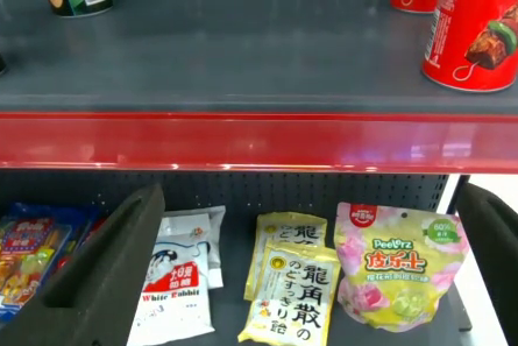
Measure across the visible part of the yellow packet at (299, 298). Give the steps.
Physical span: about 12.1 cm
Opposite edges: (257, 289), (331, 305)
Span in pixels = sqrt((331 - 257)^2 + (305 - 289)^2) = 76 px
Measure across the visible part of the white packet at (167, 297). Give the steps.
Physical span: about 17.6 cm
Opposite edges: (165, 235), (170, 340)
Span in pixels = sqrt((170 - 165)^2 + (340 - 235)^2) = 105 px
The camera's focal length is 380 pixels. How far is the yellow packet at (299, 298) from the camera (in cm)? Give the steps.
Distance from the camera = focal length * physical span / span in pixels = 380 * 12.1 / 76 = 60.5 cm
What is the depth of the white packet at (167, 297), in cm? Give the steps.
Distance from the camera = focal length * physical span / span in pixels = 380 * 17.6 / 105 = 63.7 cm
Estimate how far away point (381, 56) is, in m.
0.310
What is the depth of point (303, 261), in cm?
66.2
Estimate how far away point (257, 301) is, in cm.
60.8
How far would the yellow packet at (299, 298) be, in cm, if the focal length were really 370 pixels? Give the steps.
Distance from the camera = focal length * physical span / span in pixels = 370 * 12.1 / 76 = 58.9 cm
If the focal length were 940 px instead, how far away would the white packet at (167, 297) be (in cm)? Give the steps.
Distance from the camera = focal length * physical span / span in pixels = 940 * 17.6 / 105 = 157.6 cm
